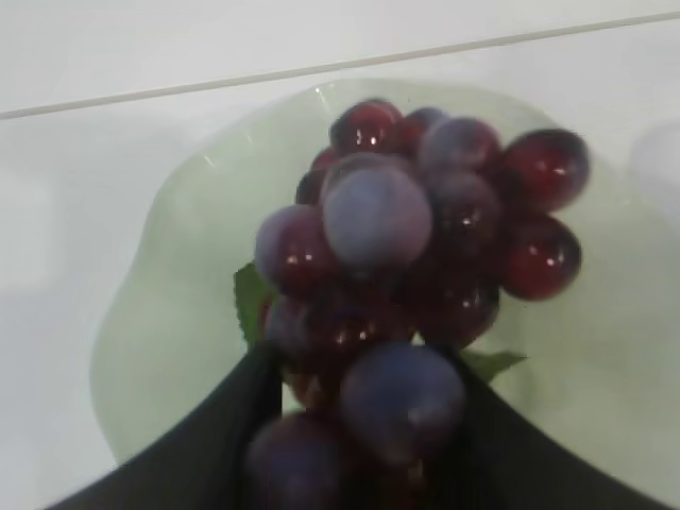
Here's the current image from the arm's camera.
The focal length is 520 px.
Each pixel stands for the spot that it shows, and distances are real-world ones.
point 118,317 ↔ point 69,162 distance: 86mm.
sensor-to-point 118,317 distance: 237mm.
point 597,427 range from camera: 215mm.
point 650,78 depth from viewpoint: 284mm.
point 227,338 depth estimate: 221mm.
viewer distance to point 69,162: 263mm.
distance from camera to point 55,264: 247mm.
